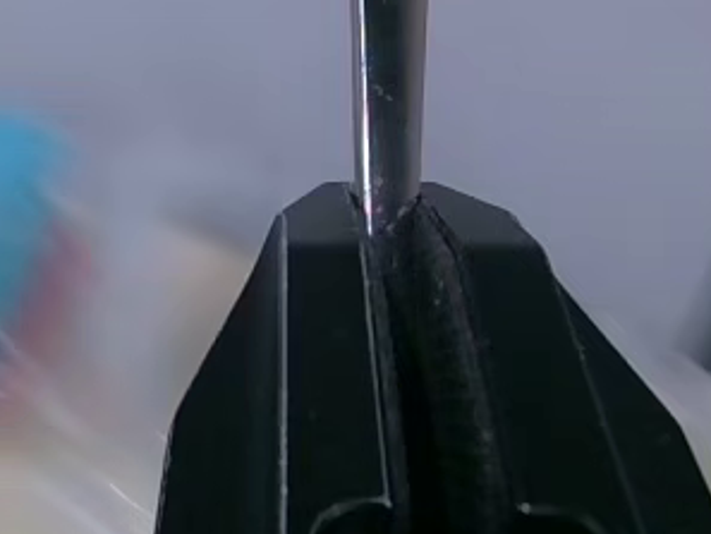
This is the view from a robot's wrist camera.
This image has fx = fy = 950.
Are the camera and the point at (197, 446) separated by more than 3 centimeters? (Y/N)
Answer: Y
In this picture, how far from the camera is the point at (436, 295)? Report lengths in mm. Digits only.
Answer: 74
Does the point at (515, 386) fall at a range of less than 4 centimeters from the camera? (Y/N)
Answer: N
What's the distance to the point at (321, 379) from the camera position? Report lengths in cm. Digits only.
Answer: 6.5
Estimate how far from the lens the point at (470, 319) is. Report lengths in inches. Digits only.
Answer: 2.7
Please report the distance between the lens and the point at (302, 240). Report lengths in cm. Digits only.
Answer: 7.6
